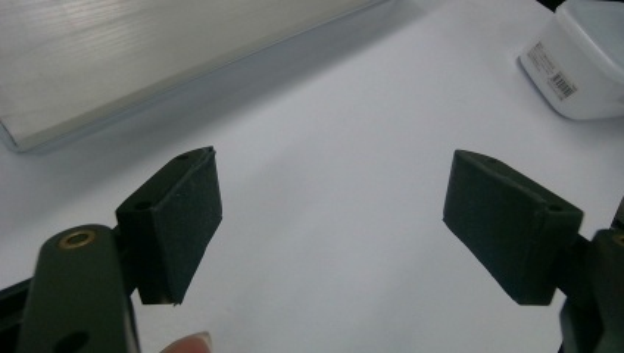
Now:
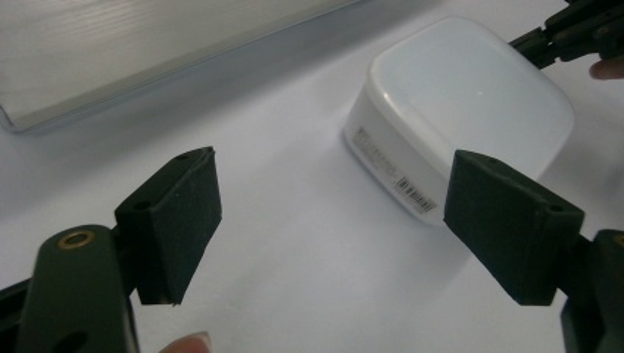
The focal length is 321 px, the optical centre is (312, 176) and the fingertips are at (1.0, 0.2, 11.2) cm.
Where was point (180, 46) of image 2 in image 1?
[177, 64]
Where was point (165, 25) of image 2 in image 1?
[162, 45]
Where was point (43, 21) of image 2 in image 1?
[44, 46]
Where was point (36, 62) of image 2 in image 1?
[38, 85]
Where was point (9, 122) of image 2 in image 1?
[14, 143]
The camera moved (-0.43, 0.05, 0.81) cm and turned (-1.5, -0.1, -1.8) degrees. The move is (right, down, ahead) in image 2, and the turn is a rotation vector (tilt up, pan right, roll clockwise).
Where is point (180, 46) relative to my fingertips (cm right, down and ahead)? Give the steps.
Same point in image 1: (177, 64)
Lens distortion: small
Corrected for the turn = (177, 64) rotated by (1.5, 0.1, 1.8) degrees = (180, 50)
Parallax in y = 50 - 46 = 4 px, too small to triangulate
Estimated depth ≈ 22.1 cm
Right of the camera ≈ -9.2 cm
Down from the camera ≈ -9.1 cm
Offset = (right, down, depth) - fingertips = (-9.2, -9.1, 22.1) - (1.0, 0.2, 11.2) = (-10.2, -9.3, 10.9) cm
Between the fingers? no
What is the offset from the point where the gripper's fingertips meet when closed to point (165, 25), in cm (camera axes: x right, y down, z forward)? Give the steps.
Same point in image 1: (162, 45)
Lens distortion: small
Corrected for the turn = (162, 45) rotated by (1.5, 0.1, 1.8) degrees = (165, 30)
Parallax in y = 30 - 25 = 5 px, too small to triangulate
Estimated depth ≈ 22.7 cm
Right of the camera ≈ -10.5 cm
Down from the camera ≈ -10.8 cm
Offset = (right, down, depth) - fingertips = (-10.5, -10.8, 22.7) - (1.0, 0.2, 11.2) = (-11.5, -11.0, 11.5) cm
Between the fingers? no
